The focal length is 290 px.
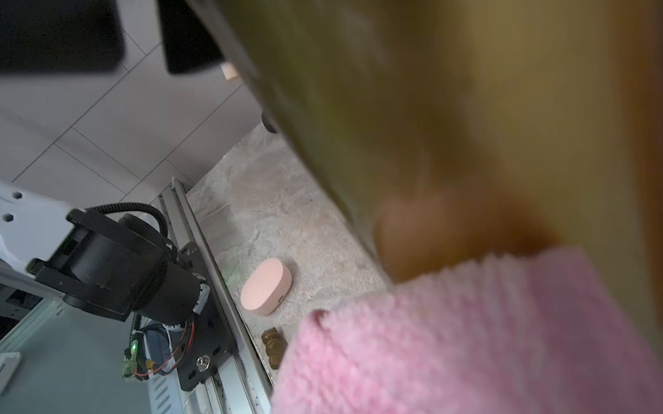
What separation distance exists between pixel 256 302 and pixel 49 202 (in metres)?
0.195

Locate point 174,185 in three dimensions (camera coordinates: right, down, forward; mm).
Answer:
(-312, -37, 586)

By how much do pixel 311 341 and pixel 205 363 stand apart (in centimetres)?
30.3

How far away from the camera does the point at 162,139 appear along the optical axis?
1.860 ft

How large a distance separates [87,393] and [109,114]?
40.8cm

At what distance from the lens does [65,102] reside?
481mm

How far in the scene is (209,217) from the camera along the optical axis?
47.4 centimetres

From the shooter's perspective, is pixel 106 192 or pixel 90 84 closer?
pixel 90 84

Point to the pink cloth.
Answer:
[470, 368]

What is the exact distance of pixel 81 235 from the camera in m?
0.255

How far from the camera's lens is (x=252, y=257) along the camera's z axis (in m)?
0.377

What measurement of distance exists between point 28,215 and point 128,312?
0.364ft

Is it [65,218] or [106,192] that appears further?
[106,192]

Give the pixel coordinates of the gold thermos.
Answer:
(470, 100)

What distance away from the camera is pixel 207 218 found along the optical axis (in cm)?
47.7

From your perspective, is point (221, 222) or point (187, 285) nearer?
point (187, 285)

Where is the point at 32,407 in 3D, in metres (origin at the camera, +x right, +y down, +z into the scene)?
(-0.454, 0.284, 0.412)

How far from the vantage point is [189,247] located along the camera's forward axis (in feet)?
1.434

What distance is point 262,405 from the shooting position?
255 mm
